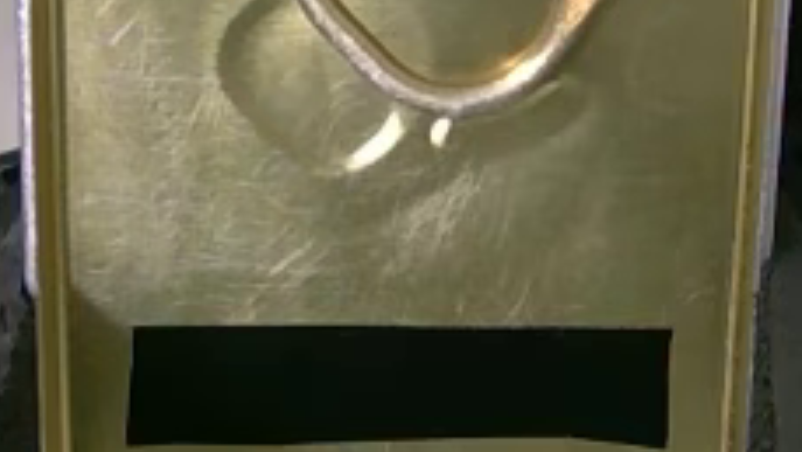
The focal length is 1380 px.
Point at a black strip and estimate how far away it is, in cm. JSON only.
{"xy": [253, 387], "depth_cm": 10.1}
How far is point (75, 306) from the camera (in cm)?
9.9
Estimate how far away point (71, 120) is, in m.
0.10
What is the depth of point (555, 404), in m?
0.10
